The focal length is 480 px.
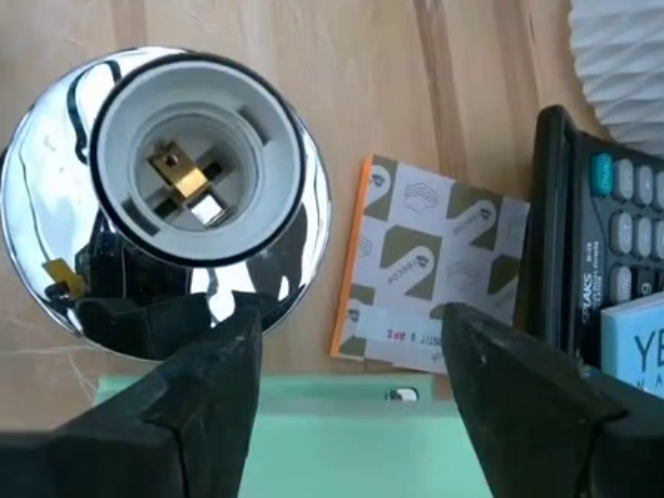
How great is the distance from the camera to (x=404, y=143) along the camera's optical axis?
0.192m

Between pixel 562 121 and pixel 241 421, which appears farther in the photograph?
pixel 562 121

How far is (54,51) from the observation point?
0.147 metres

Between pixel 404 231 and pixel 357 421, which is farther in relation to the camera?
pixel 404 231

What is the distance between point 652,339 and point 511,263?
2.20 inches

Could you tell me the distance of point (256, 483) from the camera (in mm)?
123

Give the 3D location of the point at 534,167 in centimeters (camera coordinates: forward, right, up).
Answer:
(17.3, 7.0, 2.8)

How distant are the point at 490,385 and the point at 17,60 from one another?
15.9 centimetres

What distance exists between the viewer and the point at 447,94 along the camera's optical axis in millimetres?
201

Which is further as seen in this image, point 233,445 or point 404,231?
point 404,231

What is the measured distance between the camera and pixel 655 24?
0.187 metres

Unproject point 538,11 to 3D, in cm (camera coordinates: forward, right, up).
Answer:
(22.3, 9.2, 10.6)

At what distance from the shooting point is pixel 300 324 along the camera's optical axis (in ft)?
0.558

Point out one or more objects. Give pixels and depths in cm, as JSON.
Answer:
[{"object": "dark calculator", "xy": [645, 232], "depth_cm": 20.1}]

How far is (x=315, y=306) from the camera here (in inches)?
6.79

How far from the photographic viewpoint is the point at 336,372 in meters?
0.174

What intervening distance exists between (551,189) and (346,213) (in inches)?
2.79

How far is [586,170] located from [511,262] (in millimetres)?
44
